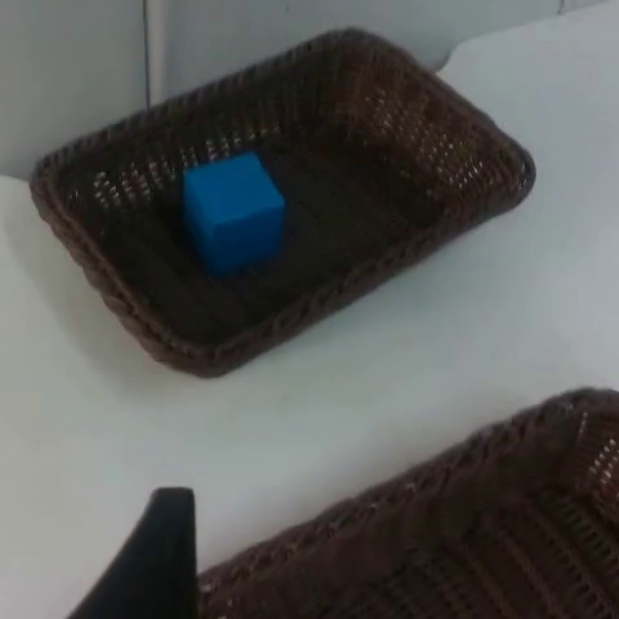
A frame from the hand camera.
the blue cube depth (from camera): 48 cm
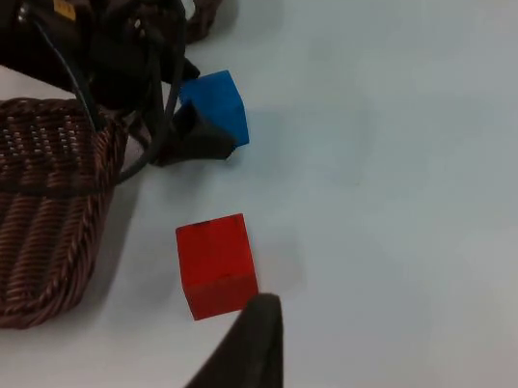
the blue cube located at (217,107) depth (from camera): 48 cm
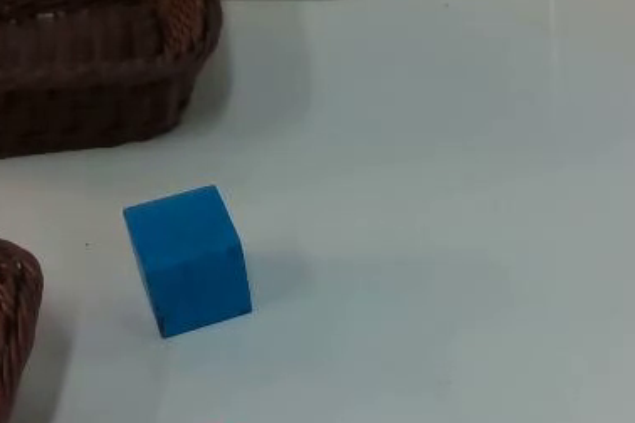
the blue cube depth (from camera): 48 cm
